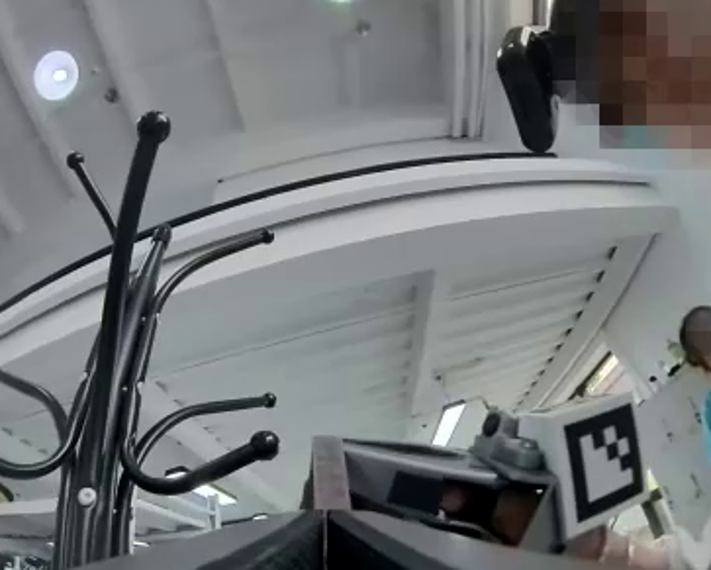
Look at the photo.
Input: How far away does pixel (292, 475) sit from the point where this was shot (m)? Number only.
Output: 3.349
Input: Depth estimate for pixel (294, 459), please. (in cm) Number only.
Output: 307.8
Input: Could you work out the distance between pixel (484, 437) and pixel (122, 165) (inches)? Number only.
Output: 191.4
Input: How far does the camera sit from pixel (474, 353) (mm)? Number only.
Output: 2661
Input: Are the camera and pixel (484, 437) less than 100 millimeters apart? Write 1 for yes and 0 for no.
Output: 0
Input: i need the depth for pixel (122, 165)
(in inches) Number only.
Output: 132.4
